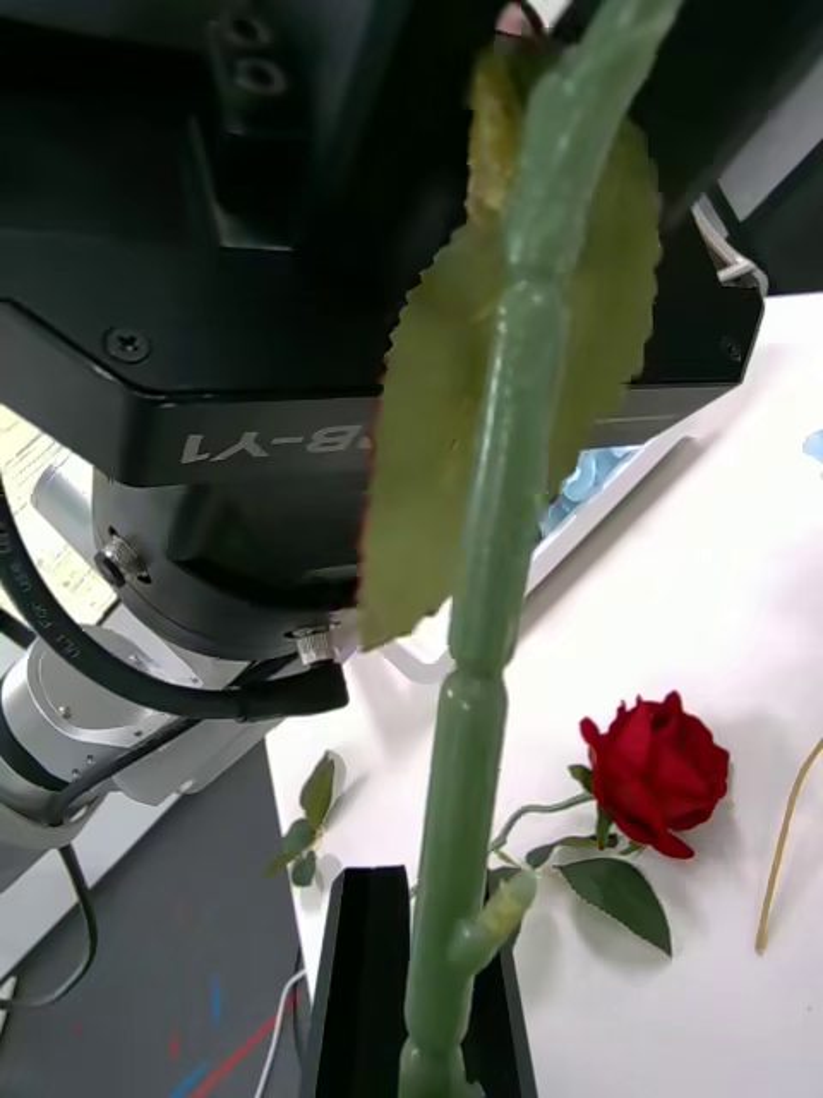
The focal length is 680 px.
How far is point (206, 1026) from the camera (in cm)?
167.1
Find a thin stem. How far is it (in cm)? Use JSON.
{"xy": [762, 939], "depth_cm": 31.1}
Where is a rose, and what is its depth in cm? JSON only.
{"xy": [652, 772], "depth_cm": 34.9}
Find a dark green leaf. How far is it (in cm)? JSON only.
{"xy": [624, 894], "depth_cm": 35.1}
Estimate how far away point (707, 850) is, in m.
0.356
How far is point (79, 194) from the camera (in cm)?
7.4
